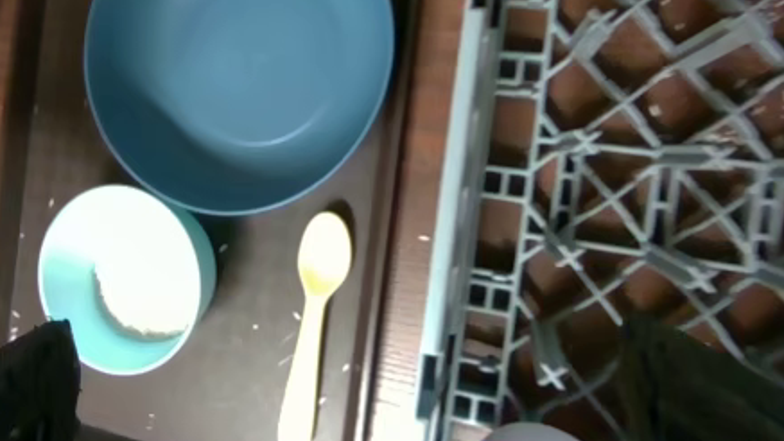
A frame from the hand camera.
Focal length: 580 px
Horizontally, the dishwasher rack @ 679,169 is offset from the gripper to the right.
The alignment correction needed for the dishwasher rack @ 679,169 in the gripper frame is 7.2 in right and 2.5 in down.
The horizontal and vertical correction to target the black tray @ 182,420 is 4.3 in left and 10.5 in down.
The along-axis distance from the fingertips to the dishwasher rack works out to 8.3 in.
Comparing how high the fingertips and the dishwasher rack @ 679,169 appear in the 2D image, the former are lower.
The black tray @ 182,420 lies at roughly 16.0 in from the camera.
